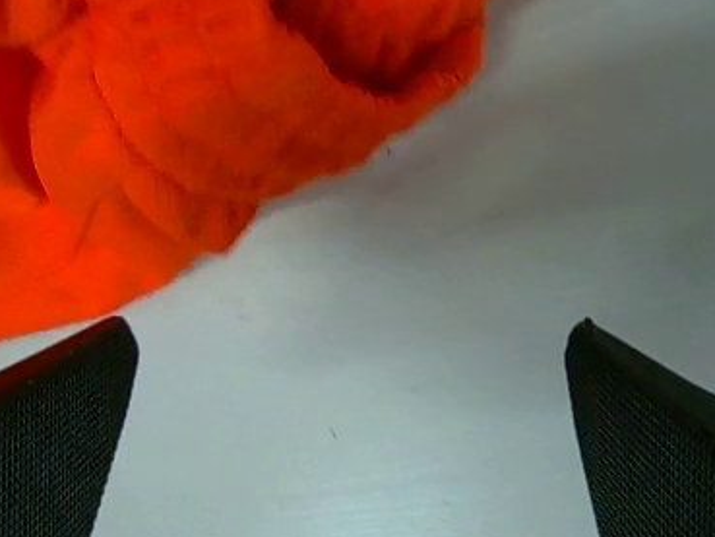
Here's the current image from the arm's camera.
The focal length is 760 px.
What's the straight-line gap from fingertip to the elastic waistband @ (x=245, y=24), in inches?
roughly 2.4 inches
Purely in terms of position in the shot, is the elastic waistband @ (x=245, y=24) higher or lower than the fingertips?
higher
